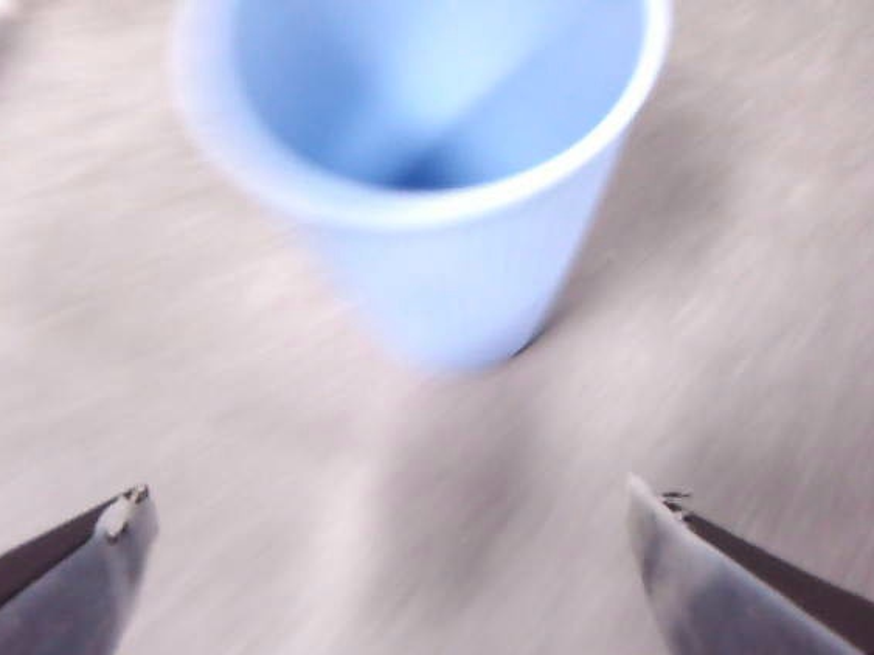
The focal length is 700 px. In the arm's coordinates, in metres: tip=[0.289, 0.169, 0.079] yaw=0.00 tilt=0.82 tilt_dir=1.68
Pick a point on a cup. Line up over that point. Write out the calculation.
Cup: pixel (437, 138)
Where the gripper would land: (419, 569)
Error right in the picture ≈ 0.008 m
Error up in the picture ≈ 0.115 m
Picture right, in the arm's axes = (cos(yaw), sin(yaw)) = (cos(0.00), sin(0.00)) = (1.000, 0.000)
Picture up, in the arm's axes = (-sin(yaw), cos(yaw)) = (0.000, 1.000)
Move = error right * picture right + error up * picture up = 0.008 * (1.000, 0.000) + 0.115 * (0.000, 1.000) = (0.008, 0.115) m
Target = tip + move = (0.289, 0.169) + (0.008, 0.115) = (0.297, 0.284) m
Length of the move = sqrt(0.008^2 + 0.115^2) = 0.115 m
Already lined up (within 0.02 m)? 0.115 >= 0.02, so no
